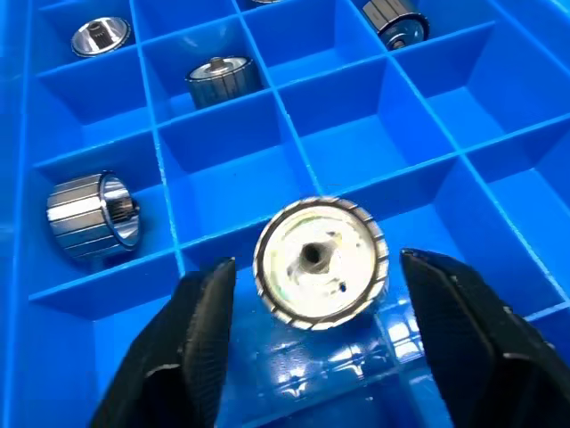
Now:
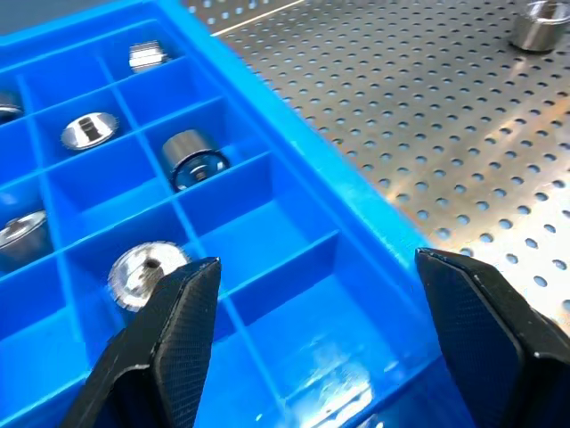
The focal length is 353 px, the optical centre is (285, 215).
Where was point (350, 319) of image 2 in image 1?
[554, 212]
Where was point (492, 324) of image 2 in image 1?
on the gripper
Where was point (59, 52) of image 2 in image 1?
out of view
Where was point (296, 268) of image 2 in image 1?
[524, 143]
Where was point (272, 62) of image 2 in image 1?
out of view
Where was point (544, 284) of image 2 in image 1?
out of view
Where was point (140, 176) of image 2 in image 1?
[321, 43]
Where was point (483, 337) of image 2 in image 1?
on the gripper
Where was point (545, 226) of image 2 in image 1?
out of view
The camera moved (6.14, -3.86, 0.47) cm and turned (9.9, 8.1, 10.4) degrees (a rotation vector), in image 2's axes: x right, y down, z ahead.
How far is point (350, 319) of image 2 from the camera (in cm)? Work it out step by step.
Match in image 1: (554, 212)
Lens distortion: small
Without the rotation = (554, 212) rotated by (-9.9, -8.1, -10.4) degrees = (484, 230)
Parallax in x = 484 - 350 = 134 px
Pixels from centre = 484 - 285 = 199 px
Depth = (focal length * move right - pixels from centre * move ahead) / parallax = (353 * 6.14 - 199 * 0.47) / 134 = (2167.42 - 93.53) / 134 = 2073.89 / 134 = 15.5 cm
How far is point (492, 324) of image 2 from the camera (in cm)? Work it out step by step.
Match in image 1: it moves with the camera, so can't triangulate
Depth: about 6.8 cm
